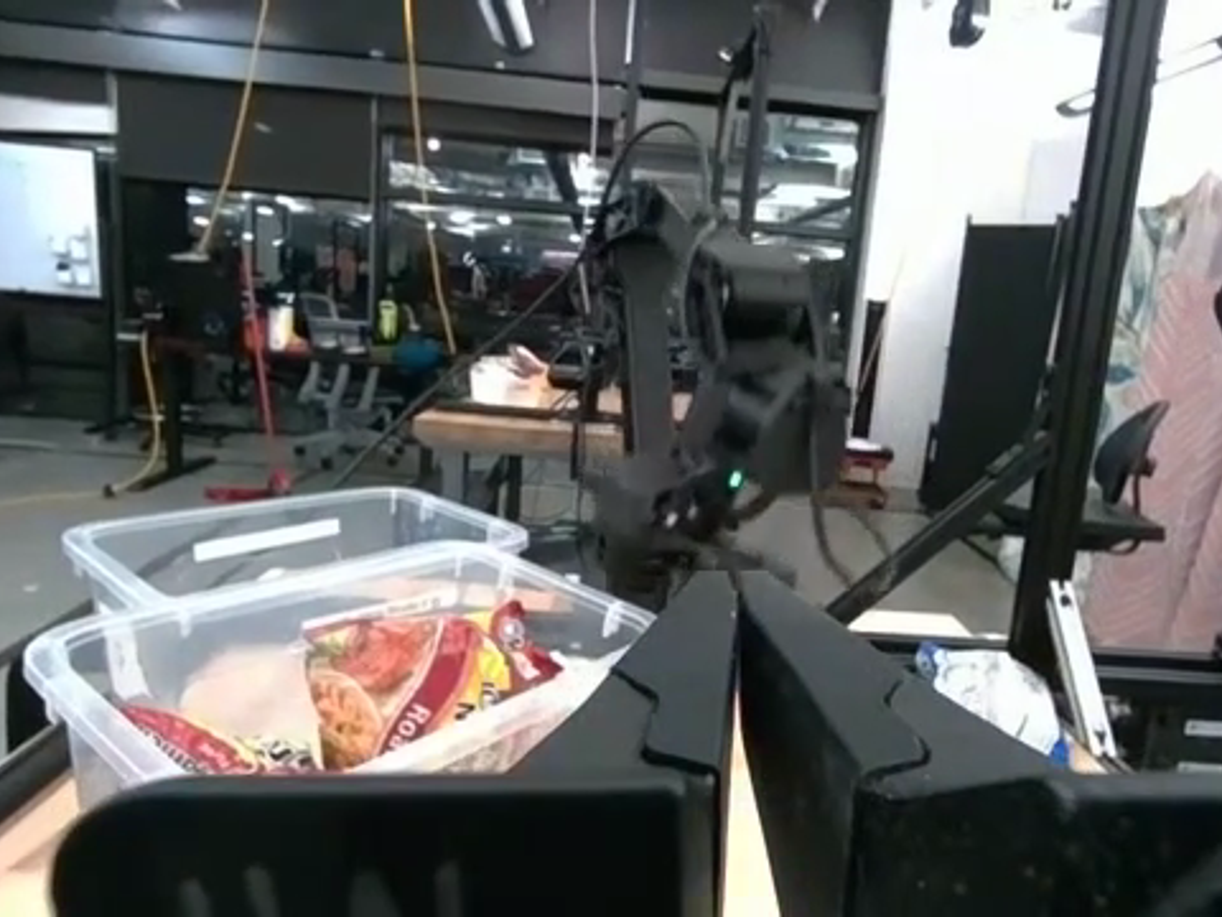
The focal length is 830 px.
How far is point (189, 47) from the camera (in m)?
4.25
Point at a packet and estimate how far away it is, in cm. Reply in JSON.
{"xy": [406, 673], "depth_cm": 35.3}
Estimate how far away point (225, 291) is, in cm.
424.2
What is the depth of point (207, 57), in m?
4.25
